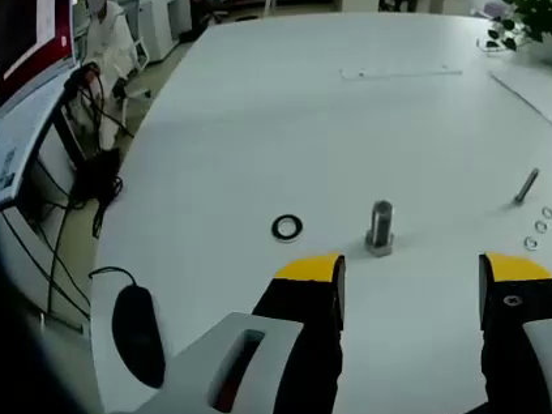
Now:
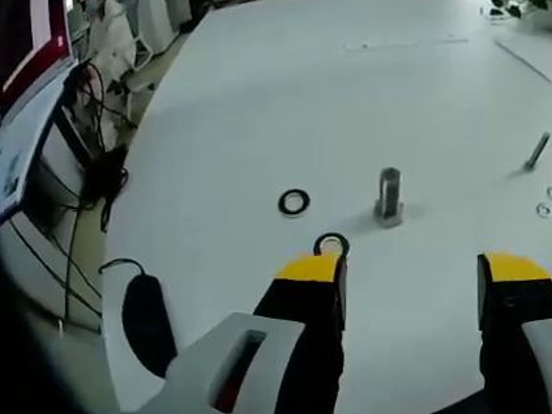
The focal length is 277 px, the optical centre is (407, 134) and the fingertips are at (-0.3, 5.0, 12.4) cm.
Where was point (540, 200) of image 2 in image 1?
[528, 233]
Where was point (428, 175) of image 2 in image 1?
[420, 206]
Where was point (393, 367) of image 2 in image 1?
[388, 384]
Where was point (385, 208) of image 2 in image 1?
[376, 238]
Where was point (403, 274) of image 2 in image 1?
[394, 301]
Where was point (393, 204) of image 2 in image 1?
[384, 235]
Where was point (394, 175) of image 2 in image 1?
[386, 208]
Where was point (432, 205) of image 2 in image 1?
[423, 235]
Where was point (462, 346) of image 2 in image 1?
[461, 358]
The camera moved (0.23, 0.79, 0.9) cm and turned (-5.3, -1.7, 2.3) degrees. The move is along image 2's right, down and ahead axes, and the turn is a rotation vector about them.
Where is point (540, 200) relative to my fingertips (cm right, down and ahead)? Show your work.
Same point in image 1: (528, 233)
Lens distortion: too large to triangulate
Depth ≈ 30.6 cm
Right of the camera ≈ 16.4 cm
Down from the camera ≈ 8.1 cm
From the fingertips = (right, down, depth) - fingertips = (16.4, 8.1, 30.6) - (-0.3, 5.0, 12.4) = (16.7, 3.1, 18.2) cm
Between the fingers? no
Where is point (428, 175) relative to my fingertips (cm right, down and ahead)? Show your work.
Same point in image 1: (420, 206)
Lens distortion: small
Corrected for the turn = (420, 206) rotated by (5.3, 1.7, -2.3) degrees = (430, 179)
Parallax in y = 179 - 175 = 4 px, too small to triangulate
Depth ≈ 32.5 cm
Right of the camera = (x - centre x) × depth / focal length = (428 - 407) × 32.5 / 277 = 2.5 cm
Down from the camera = (y - centre y) × depth / focal length = (175 - 134) × 32.5 / 277 = 4.8 cm
From the fingertips = (right, down, depth) - fingertips = (2.5, 4.8, 32.5) - (-0.3, 5.0, 12.4) = (2.8, -0.2, 20.1) cm
Between the fingers? no
